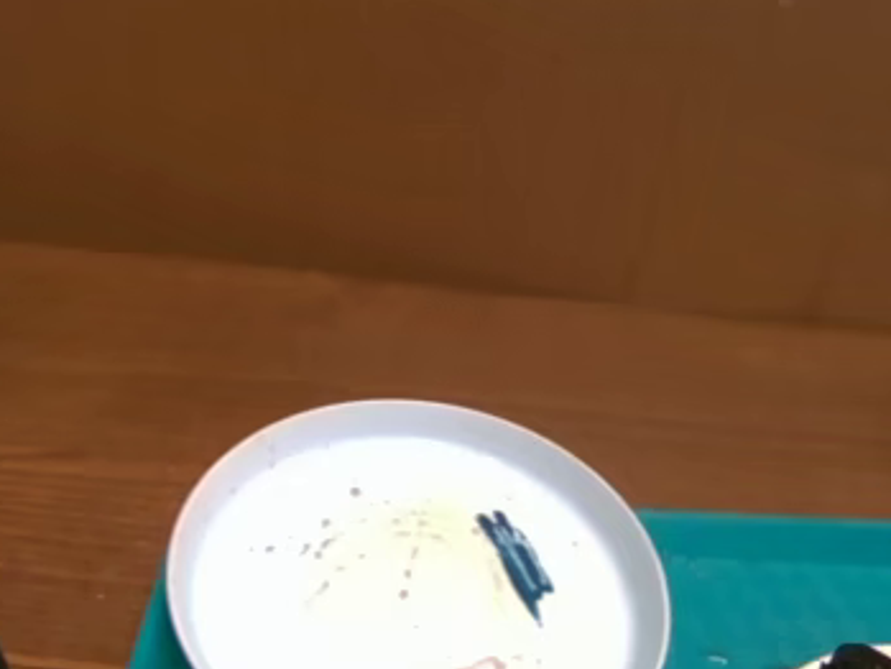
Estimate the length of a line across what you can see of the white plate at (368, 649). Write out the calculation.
Real size ≈ 18.1 cm
Opposite edges: (169, 597), (665, 597)
Size in the image = 665 - 169 = 496 px
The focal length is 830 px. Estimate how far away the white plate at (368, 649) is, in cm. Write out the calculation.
Distance = focal length * real size / size in the image = 830 * 18.1 / 496 = 30.3 cm
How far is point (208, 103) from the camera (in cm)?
56.0
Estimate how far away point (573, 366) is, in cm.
52.7
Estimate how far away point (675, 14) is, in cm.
51.1
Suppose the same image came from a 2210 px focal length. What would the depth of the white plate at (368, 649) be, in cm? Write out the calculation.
Distance = focal length * real size / size in the image = 2210 * 18.1 / 496 = 80.6 cm
